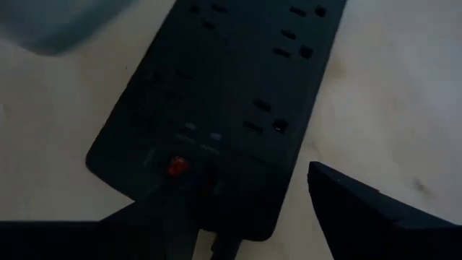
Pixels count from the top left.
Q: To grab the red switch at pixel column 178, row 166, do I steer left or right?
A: left
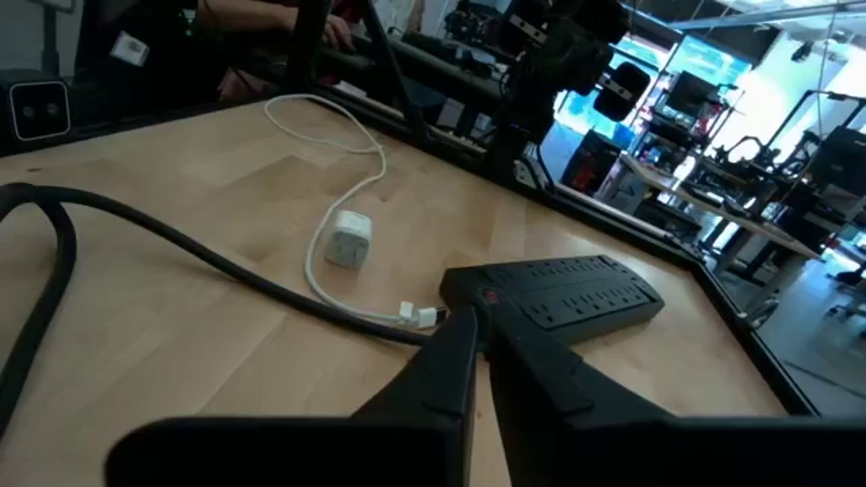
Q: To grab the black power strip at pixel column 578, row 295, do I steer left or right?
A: right
